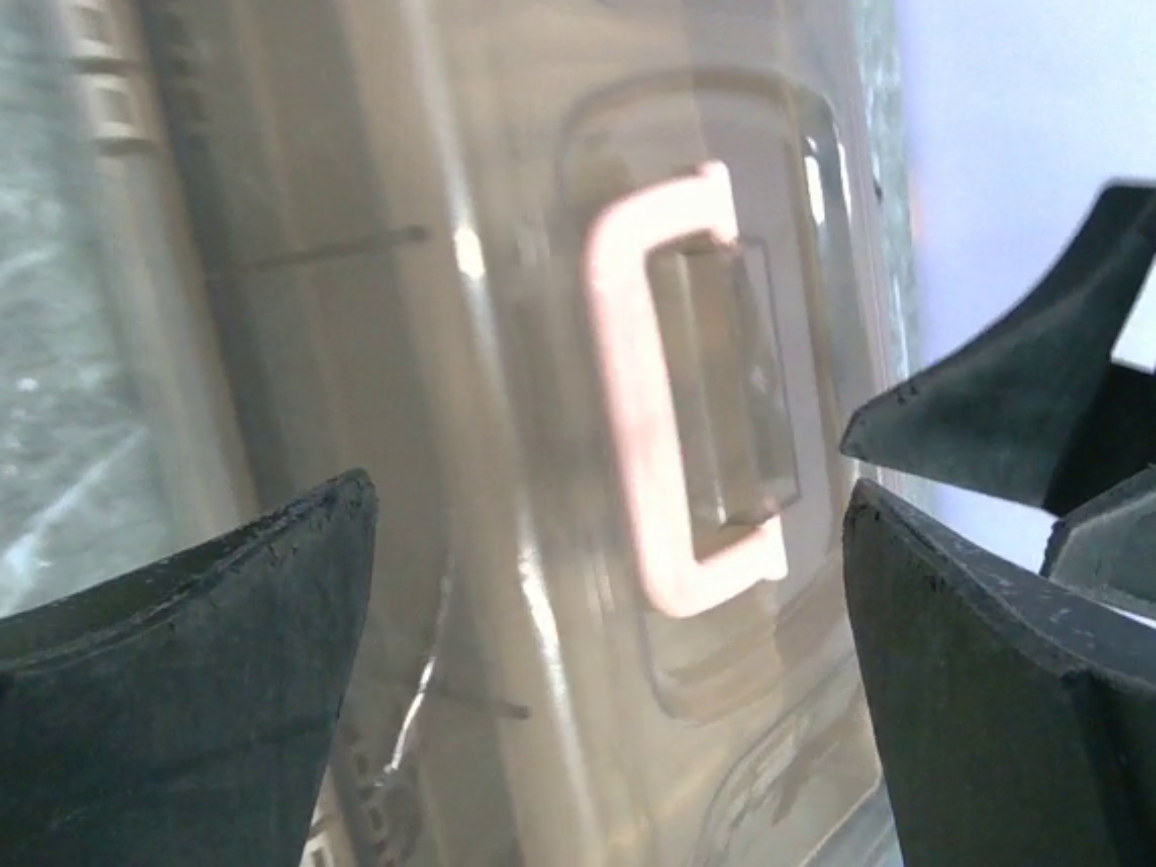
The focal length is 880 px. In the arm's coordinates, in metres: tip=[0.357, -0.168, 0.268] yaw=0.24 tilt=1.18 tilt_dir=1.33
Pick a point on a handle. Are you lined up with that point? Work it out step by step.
Handle: pixel (686, 209)
Where the gripper would land if it went straight down: (240, 472)
Gap right in the image ≈ 0.069 m
Gap up in the image ≈ 0.072 m
Image right, in the arm's axes = (cos(yaw), sin(yaw)) = (cos(0.24), sin(0.24)) = (0.971, 0.238)
Image up, in the arm's axes = (-sin(yaw), cos(yaw)) = (-0.238, 0.971)
Move = gap right × image right + gap up × image up = 0.069 × (0.971, 0.238) + 0.072 × (-0.238, 0.971) = (0.050, 0.086) m
Target = tip + move = (0.357, -0.168) + (0.050, 0.086) = (0.407, -0.082) m
Distance to move = √(0.050² + 0.086²) = 0.099 m
Lined up (within 0.02 m)? 0.099 ≥ 0.02, so no
